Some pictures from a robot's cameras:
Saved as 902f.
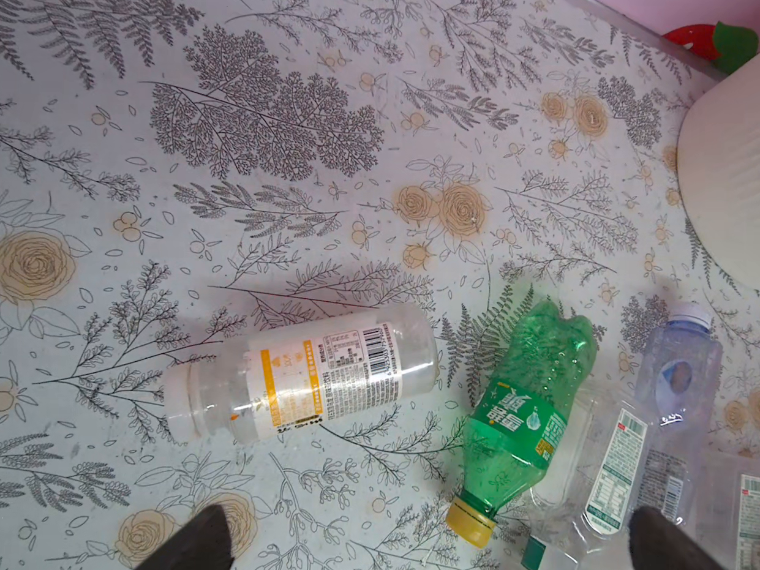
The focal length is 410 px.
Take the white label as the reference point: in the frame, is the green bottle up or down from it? Up.
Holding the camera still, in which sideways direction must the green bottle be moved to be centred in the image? Left.
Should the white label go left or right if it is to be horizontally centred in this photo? Left.
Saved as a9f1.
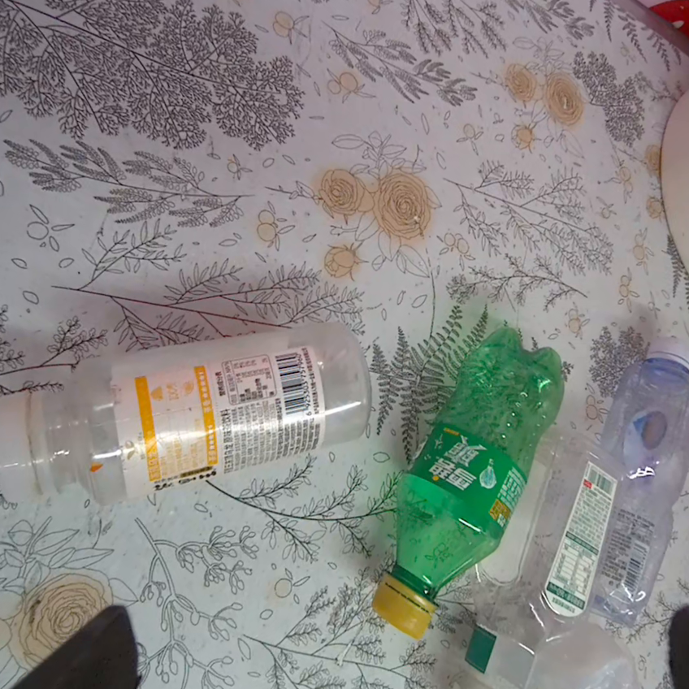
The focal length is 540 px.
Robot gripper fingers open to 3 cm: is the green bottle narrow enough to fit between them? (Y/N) N.
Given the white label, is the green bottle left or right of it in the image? Right.
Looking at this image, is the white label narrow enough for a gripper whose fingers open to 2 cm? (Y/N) N.
